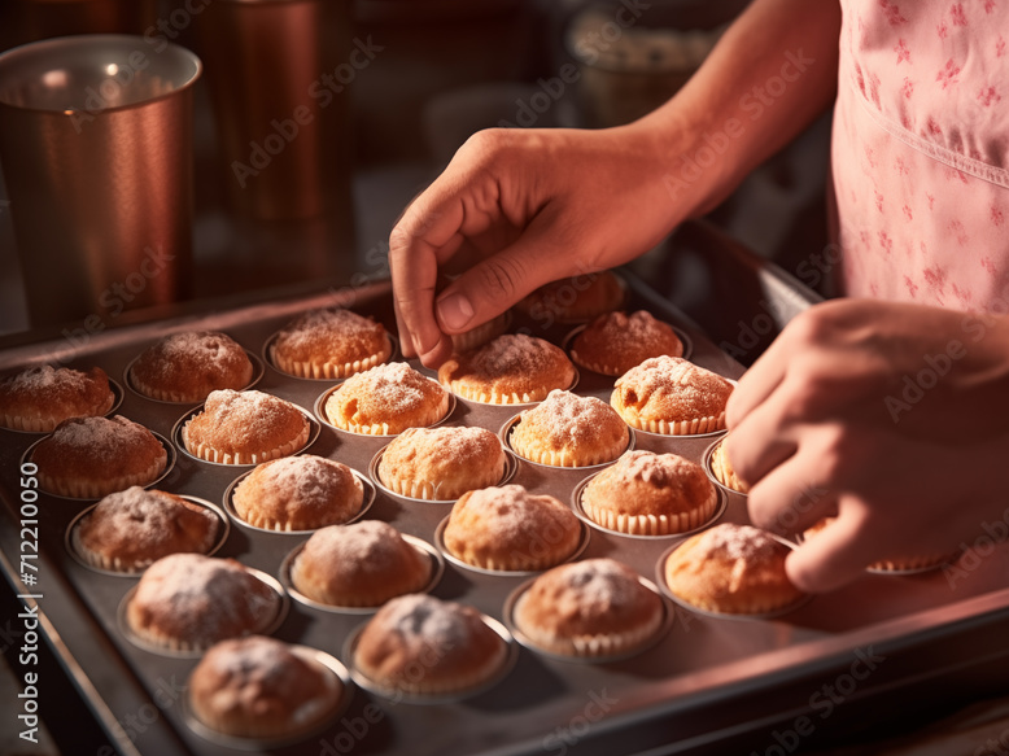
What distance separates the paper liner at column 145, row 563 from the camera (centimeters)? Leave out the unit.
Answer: 67.4
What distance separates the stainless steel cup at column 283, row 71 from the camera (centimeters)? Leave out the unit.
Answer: 94.6
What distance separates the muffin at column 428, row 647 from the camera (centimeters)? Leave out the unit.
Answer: 62.0
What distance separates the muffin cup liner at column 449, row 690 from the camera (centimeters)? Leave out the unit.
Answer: 62.0
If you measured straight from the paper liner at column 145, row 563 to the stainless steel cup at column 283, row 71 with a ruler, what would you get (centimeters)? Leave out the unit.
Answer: 34.1
